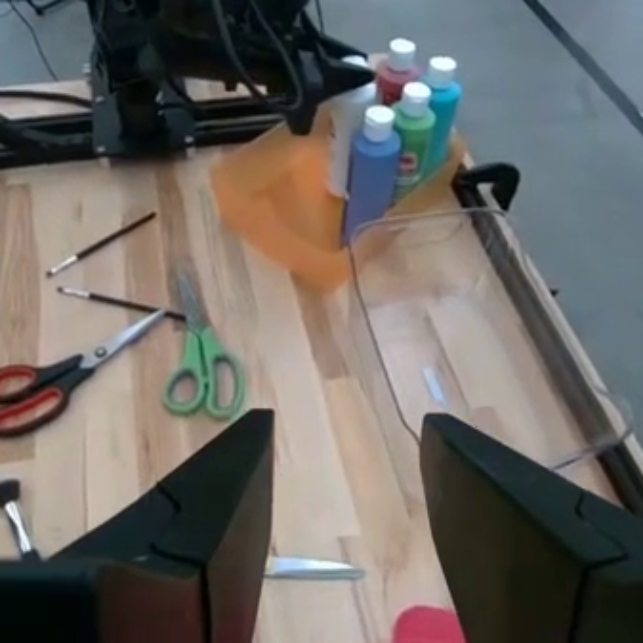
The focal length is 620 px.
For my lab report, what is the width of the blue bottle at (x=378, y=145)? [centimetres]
That'd be about 4.7 cm.

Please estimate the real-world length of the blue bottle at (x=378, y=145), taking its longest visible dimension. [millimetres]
I'd say 118 mm.

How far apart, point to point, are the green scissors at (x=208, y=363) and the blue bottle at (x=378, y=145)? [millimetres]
Looks like 265 mm.

